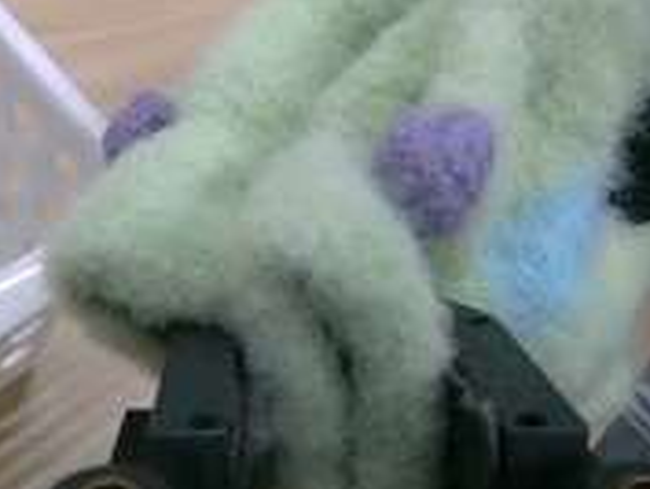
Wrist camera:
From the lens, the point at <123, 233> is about 89 millimeters away.
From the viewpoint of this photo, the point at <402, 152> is 88 millimeters away.
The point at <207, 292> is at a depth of 89 millimeters.
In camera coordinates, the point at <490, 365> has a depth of 83 millimeters.
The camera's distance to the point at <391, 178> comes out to 89 millimeters.
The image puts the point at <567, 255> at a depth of 103 millimeters.
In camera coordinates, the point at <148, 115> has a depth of 114 millimeters.
